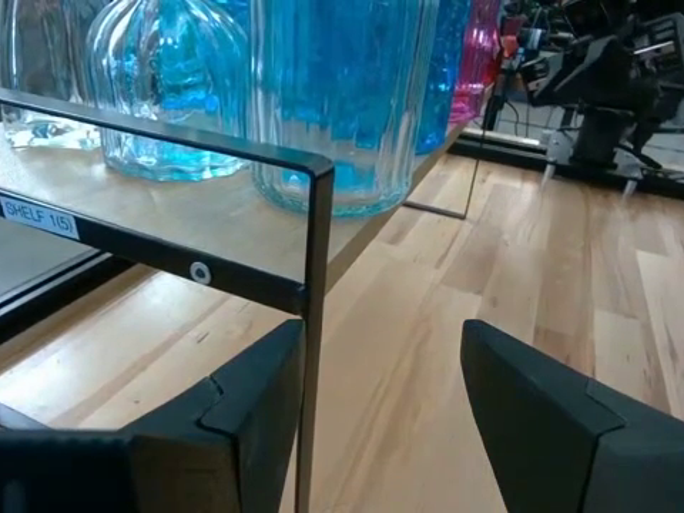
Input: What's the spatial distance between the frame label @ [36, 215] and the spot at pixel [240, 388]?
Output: about 0.130 meters
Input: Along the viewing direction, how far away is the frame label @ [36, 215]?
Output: about 0.159 meters
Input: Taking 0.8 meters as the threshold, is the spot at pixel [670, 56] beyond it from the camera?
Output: no
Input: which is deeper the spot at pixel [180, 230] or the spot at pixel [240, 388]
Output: the spot at pixel [180, 230]
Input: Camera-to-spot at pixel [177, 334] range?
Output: about 0.319 meters
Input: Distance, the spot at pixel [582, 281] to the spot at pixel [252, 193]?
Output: about 0.350 meters
